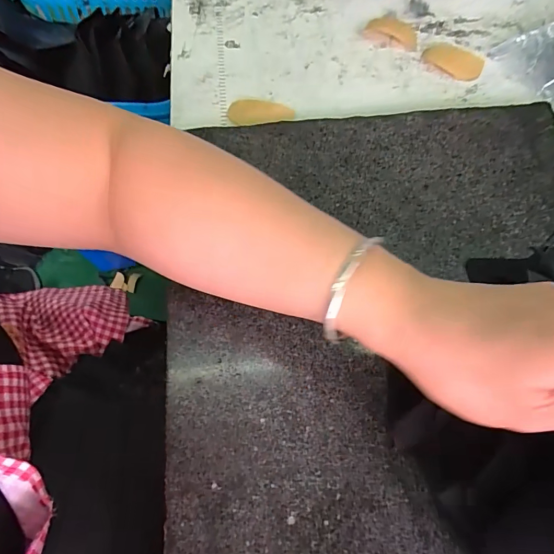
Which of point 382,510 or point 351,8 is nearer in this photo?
point 382,510

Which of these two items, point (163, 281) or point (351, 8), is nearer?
point (351, 8)

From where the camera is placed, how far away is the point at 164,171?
0.732ft

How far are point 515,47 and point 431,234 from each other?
271 millimetres

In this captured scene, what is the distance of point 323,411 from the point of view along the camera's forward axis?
0.279 m

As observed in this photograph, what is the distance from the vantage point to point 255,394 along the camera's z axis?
28.2 centimetres

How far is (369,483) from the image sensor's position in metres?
0.262

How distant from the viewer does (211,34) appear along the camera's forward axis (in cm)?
45.0

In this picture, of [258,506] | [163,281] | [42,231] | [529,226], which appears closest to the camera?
[42,231]

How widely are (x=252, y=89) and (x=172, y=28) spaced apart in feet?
0.420

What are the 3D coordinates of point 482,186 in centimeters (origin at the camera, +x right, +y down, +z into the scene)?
(18.7, -8.1, 36.2)

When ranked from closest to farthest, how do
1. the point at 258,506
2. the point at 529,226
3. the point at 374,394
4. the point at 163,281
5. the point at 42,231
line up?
the point at 42,231, the point at 258,506, the point at 374,394, the point at 529,226, the point at 163,281

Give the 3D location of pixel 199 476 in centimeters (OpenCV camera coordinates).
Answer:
(-5.4, 14.0, 25.9)

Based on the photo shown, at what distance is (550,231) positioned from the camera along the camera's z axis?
346 mm

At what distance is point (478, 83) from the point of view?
440 mm

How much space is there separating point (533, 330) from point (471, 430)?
90 millimetres

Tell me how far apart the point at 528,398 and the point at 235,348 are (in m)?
0.192

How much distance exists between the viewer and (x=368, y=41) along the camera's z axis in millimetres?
454

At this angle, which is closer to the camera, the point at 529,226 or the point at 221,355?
the point at 221,355

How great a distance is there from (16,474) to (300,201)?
0.221 meters

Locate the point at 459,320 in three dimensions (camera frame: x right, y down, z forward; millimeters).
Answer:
(82, 20, 174)

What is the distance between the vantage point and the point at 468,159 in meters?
0.373

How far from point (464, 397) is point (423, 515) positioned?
0.452 feet
